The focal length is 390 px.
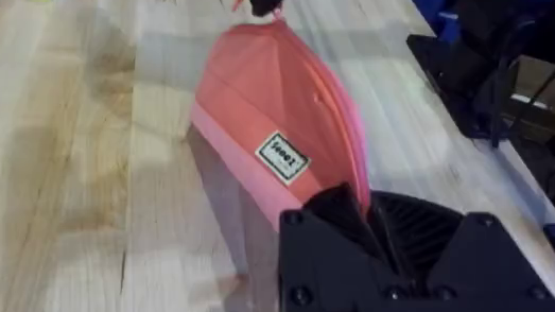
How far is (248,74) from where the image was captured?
0.252 metres

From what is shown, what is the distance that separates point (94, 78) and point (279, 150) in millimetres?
244

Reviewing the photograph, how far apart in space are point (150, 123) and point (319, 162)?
0.677ft

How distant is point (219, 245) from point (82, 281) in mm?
97

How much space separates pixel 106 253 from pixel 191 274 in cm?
6.2

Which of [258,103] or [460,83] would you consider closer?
[258,103]

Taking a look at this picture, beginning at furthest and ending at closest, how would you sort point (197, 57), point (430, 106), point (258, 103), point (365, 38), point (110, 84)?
point (365, 38)
point (430, 106)
point (197, 57)
point (110, 84)
point (258, 103)

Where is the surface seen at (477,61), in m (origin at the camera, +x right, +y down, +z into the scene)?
(0.238, -0.113, 0.464)

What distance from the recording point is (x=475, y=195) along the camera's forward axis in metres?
0.402

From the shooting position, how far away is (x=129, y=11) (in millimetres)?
449

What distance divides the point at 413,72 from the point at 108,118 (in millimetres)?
380

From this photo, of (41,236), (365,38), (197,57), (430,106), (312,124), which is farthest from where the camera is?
(365,38)

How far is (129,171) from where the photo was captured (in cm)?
32.2

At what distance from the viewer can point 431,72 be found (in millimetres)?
517

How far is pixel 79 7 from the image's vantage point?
0.431 m

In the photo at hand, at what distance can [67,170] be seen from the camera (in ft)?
1.014

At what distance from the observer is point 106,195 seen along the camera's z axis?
0.304 m

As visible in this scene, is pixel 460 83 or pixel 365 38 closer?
pixel 460 83

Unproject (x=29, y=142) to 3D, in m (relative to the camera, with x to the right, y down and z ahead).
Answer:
(-0.202, -0.011, 0.316)

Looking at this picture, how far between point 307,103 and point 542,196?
35.6 centimetres

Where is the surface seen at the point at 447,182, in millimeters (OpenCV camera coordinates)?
(177, 27, 403)

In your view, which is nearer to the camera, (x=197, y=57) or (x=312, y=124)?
(x=312, y=124)

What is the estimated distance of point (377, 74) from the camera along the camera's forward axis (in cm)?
49.1
